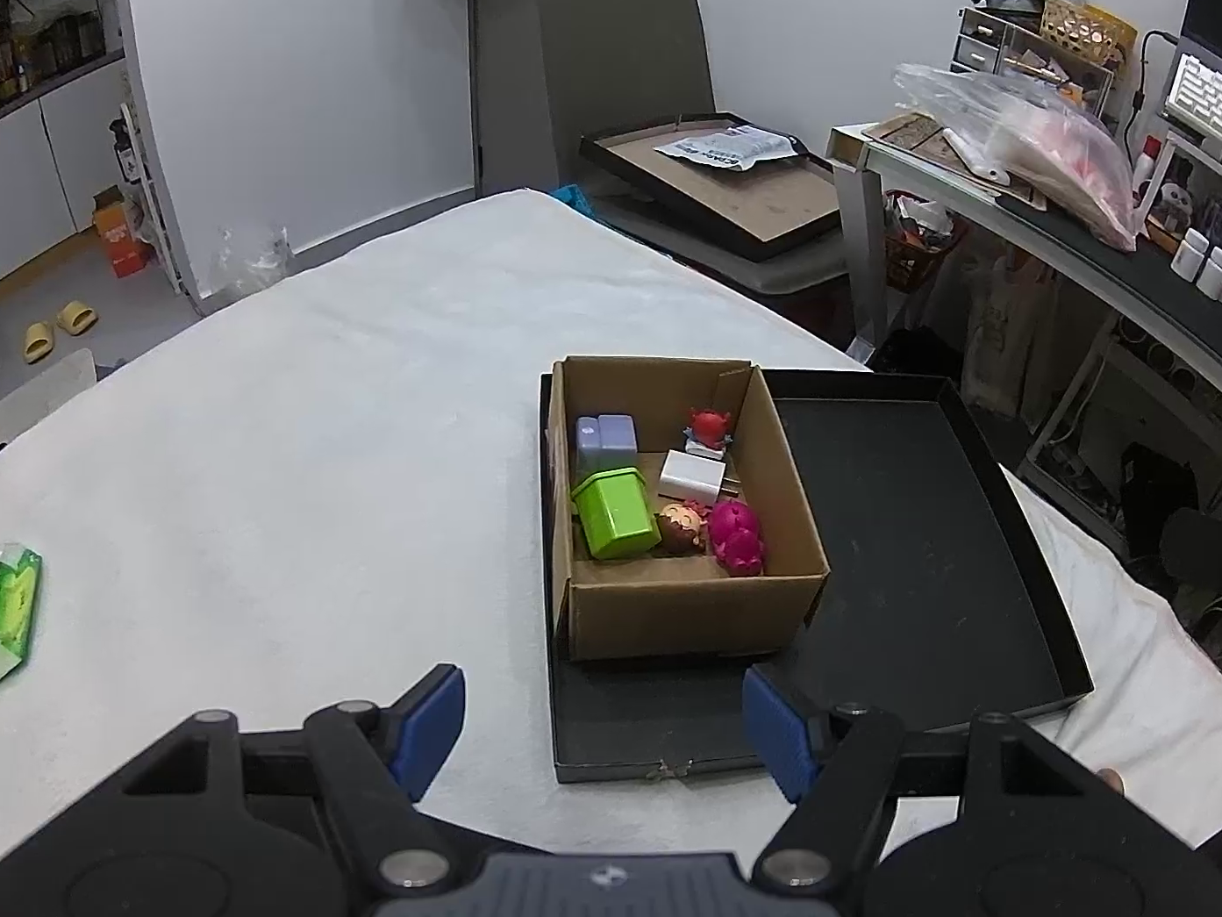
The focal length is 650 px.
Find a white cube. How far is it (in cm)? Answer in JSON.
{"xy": [691, 476], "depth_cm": 46.8}
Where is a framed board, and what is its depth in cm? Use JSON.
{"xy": [719, 187], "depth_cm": 87.3}
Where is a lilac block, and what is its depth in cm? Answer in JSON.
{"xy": [603, 440], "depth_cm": 45.8}
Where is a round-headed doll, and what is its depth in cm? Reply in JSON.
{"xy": [682, 527], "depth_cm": 43.9}
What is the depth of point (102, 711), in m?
0.353
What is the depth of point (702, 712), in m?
0.387
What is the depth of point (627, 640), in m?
0.374
